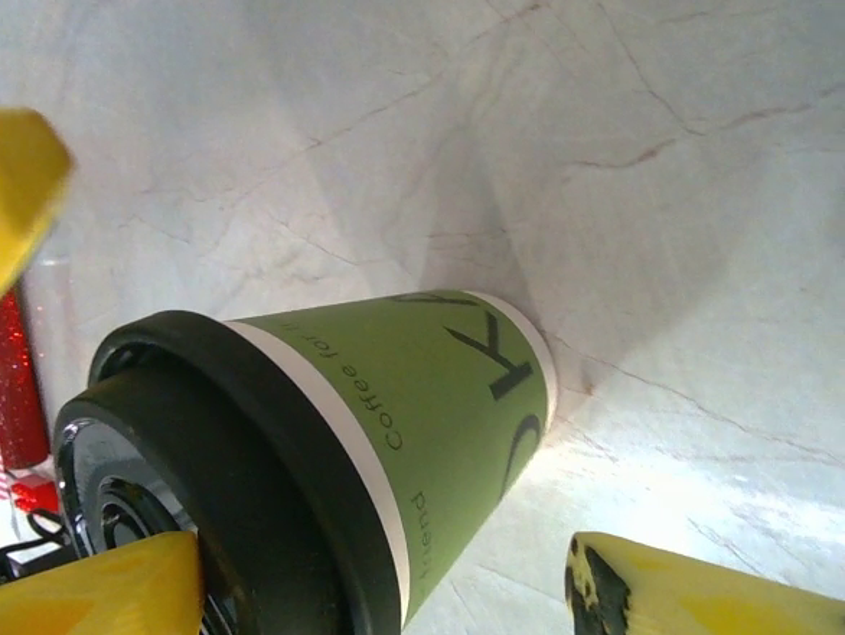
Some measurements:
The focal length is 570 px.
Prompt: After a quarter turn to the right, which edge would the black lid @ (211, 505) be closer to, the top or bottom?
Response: top

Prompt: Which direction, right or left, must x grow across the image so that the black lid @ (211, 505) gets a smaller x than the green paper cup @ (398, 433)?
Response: right

